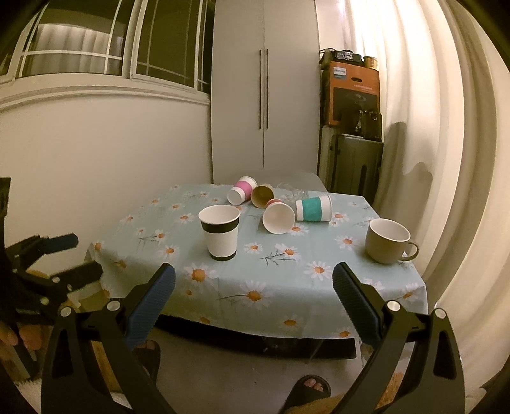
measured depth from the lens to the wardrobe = 143 cm
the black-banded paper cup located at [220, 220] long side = 11 cm
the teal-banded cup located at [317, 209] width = 6 cm
